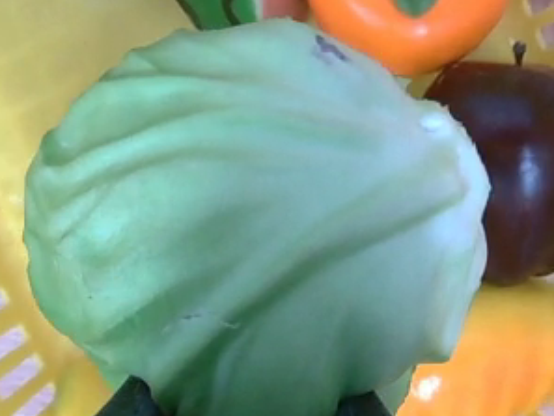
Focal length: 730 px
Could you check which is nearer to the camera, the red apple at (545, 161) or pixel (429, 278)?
pixel (429, 278)
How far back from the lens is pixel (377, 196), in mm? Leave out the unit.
118
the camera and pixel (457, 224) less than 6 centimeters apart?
no
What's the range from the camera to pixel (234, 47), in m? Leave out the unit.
0.127
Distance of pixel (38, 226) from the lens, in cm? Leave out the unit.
12.7
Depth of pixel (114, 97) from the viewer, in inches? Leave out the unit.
5.0
